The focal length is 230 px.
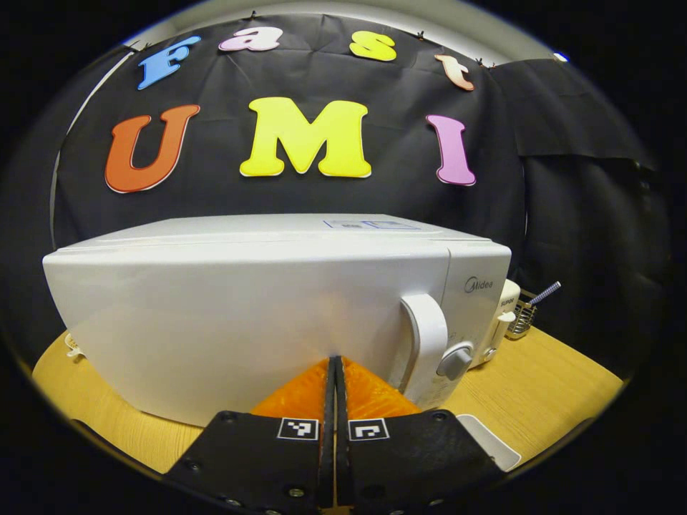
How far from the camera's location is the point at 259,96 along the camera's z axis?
1.443 feet

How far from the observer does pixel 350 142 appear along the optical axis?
0.542 metres

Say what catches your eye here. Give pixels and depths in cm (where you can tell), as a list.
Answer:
- round knob [454, 363]: 15.0 cm
- white dish [488, 440]
- wooden table [549, 379]
- white microwave [241, 315]: 10.4 cm

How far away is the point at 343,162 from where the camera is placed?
1.793ft

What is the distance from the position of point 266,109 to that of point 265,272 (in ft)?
1.959

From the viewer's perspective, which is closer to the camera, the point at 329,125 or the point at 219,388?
the point at 219,388

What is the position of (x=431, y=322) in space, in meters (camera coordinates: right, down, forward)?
(0.048, 0.040, 0.112)

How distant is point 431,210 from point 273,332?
0.615 metres

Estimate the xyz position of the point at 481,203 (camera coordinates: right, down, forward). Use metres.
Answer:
(0.467, -0.208, 0.652)

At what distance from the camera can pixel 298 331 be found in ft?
0.375

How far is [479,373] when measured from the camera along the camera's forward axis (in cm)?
27.2

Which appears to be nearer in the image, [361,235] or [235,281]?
[235,281]

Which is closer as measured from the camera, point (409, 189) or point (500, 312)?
point (500, 312)

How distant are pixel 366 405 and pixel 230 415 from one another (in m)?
0.058

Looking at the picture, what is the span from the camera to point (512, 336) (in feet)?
1.116

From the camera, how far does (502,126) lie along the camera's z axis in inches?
23.83

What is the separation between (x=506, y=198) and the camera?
0.651 metres

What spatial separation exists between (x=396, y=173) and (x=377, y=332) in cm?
56.0
